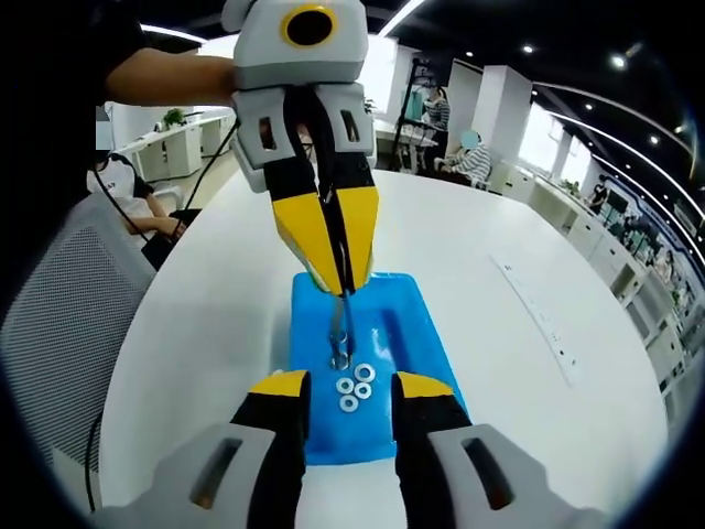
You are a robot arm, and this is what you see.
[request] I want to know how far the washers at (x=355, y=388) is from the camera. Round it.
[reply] 0.19 m
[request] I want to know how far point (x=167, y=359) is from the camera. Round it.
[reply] 0.17 m
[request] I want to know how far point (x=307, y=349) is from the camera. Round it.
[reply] 0.21 m
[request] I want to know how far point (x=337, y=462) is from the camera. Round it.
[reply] 0.10 m
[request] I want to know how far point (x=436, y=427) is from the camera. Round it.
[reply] 0.06 m
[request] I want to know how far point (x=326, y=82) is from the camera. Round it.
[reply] 0.11 m
